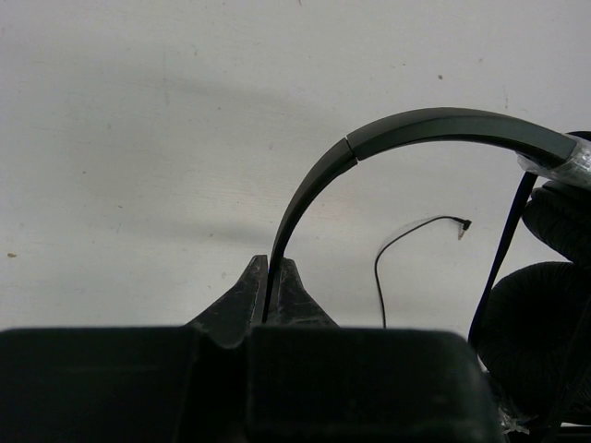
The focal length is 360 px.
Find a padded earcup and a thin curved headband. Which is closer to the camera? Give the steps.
Padded earcup: pixel (536, 304), depth ≈ 16.7 cm
Thin curved headband: pixel (538, 143), depth ≈ 10.4 cm
Depths: 10.4 < 16.7
Answer: thin curved headband
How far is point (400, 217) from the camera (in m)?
0.452
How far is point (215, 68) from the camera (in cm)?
39.5
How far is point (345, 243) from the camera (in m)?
0.432
